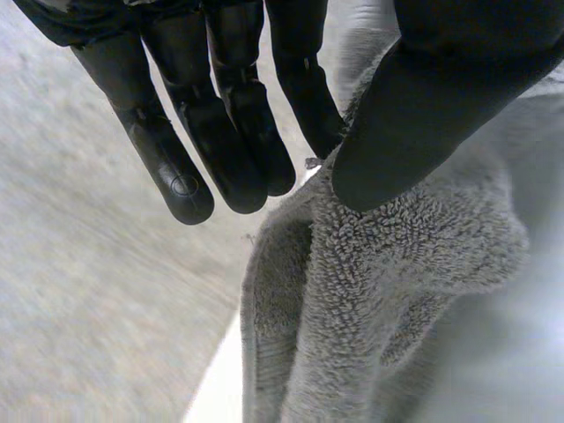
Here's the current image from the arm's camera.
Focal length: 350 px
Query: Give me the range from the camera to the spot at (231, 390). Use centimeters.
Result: Looks like 51.6 centimeters.
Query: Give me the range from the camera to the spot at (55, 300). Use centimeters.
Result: Looks like 56.0 centimeters.
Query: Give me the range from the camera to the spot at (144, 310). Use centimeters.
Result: Looks like 61.8 centimeters.
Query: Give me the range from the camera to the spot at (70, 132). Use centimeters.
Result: Looks like 62.1 centimeters.
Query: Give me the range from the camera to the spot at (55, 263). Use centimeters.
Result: Looks like 57.0 centimeters.
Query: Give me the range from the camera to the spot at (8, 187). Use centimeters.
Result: Looks like 56.2 centimeters.
